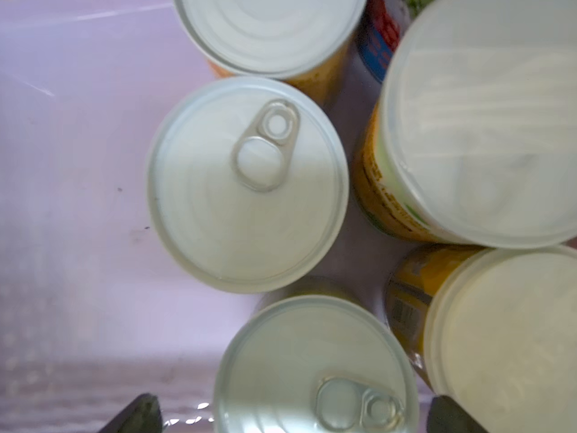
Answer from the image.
Relative to where the gripper currently aims, the white-lidded orange can seen at (x=268, y=20) lies 0.8 cm left and 10.4 cm up.
For the fingertips to be even with the white-lidded orange can seen at (x=268, y=20), the arm must advance 7.2 cm.
